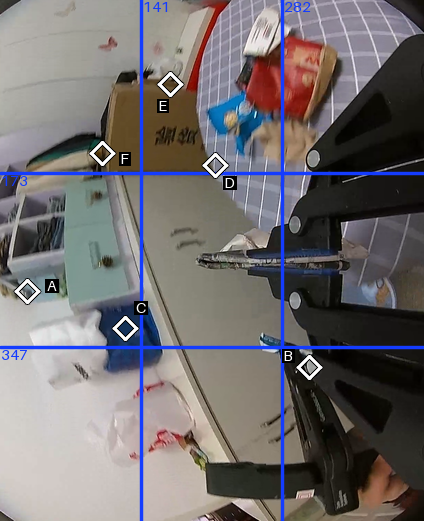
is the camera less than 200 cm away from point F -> yes
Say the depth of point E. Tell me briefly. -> That's 96.1 cm.
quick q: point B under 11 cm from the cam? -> yes
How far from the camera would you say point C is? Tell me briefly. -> Close to 69.0 cm.
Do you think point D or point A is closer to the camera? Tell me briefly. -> Point D is nearer.
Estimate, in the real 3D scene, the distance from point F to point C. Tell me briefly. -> Estimated: 100.1 cm.
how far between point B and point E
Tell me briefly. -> It comes to 146.5 cm.
